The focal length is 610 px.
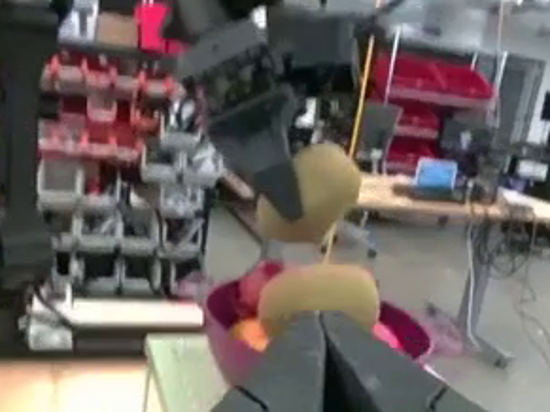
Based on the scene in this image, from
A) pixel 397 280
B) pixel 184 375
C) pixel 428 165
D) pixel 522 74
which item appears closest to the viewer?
pixel 184 375

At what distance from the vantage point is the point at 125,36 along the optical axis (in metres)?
2.26

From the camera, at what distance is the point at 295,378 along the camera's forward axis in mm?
75

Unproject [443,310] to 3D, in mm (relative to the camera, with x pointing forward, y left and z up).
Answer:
(3543, -976, -612)

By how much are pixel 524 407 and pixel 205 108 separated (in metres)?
2.72

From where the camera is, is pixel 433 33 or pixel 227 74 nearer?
pixel 227 74

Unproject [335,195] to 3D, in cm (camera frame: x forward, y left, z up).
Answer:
(38.7, -3.8, 0.6)

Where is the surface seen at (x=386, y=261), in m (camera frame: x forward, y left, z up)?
(4.428, -0.805, -0.407)

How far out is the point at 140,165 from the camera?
235.1 centimetres

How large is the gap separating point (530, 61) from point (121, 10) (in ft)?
14.82

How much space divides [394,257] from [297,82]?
4.19 metres

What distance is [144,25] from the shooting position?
2235 mm

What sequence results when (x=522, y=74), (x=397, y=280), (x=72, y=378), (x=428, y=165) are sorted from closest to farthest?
(x=72, y=378), (x=428, y=165), (x=397, y=280), (x=522, y=74)

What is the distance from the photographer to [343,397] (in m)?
0.08

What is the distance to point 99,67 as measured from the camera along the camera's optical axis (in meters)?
2.29

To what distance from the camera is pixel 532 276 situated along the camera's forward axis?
4602 mm

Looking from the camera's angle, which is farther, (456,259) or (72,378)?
(456,259)

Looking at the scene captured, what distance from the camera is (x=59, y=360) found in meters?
0.72

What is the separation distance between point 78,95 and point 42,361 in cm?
179.5

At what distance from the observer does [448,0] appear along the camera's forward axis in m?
5.63

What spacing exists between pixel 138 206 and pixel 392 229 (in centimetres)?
319.1

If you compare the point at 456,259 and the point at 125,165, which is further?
the point at 456,259

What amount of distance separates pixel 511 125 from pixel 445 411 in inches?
237.09
